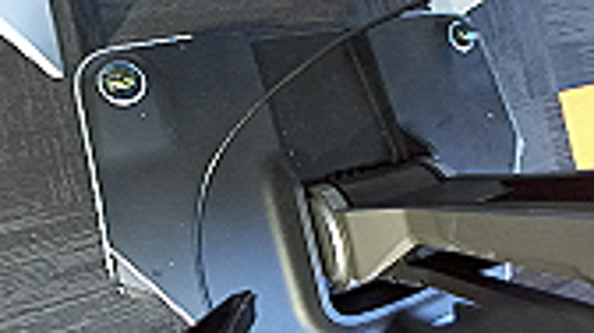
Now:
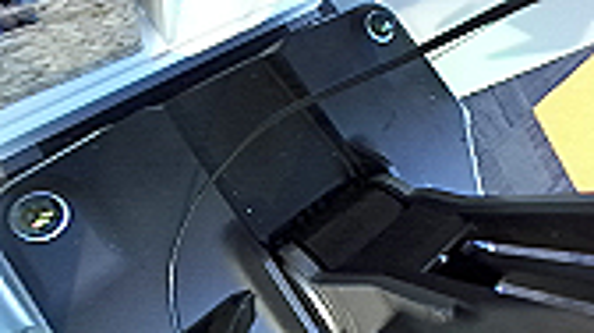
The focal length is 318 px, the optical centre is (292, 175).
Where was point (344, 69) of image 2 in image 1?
[417, 61]
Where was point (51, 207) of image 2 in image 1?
[133, 78]
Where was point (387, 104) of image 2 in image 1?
[446, 106]
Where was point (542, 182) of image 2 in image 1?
hidden
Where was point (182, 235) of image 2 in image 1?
[229, 146]
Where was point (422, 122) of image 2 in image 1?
[475, 134]
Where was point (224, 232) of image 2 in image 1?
[265, 158]
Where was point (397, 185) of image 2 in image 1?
[439, 167]
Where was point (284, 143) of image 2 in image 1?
[341, 108]
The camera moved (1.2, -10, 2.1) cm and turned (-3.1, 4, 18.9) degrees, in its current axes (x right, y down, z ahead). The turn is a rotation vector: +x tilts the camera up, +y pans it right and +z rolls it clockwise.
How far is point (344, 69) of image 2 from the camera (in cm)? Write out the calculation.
In image 1: (417, 61)
Lens distortion: small
Without the rotation = (417, 61) rotated by (3.1, -4, -18.9) degrees = (349, 13)
Disparity in y = 13 - 69 = -56 px
Pixels from centre = 13 - 175 = -162 px
Depth = (focal length · move down - pixels from centre · move ahead) / disparity = (318 · (-10) - (-162) · 2.1) / (-56) = (-3180 - (-340.2)) / (-56) = -2839.8 / (-56) = 50.7 cm
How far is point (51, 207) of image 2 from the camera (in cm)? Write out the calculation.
In image 1: (133, 78)
Lens distortion: small
Without the rotation = (133, 78) rotated by (3.1, -4, -18.9) degrees = (75, 119)
Disparity in y = 119 - 207 = -88 px
Pixels from centre = 119 - 175 = -56 px
Depth = (focal length · move down - pixels from centre · move ahead) / disparity = (318 · (-10) - (-56) · 2.1) / (-88) = (-3180 - (-117.6)) / (-88) = -3062.4 / (-88) = 34.8 cm
